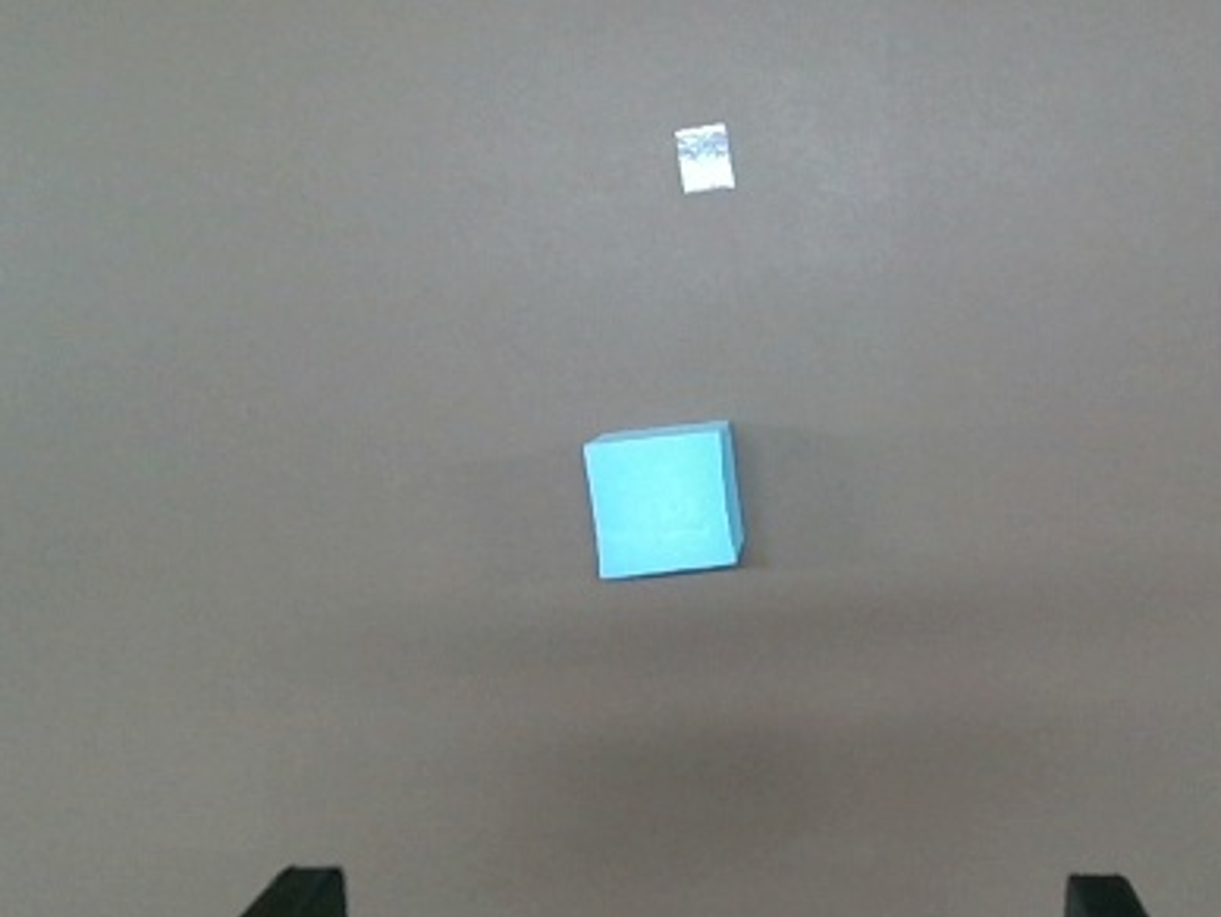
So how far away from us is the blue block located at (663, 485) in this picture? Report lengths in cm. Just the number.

54.2

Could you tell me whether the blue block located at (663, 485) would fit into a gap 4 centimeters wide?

No

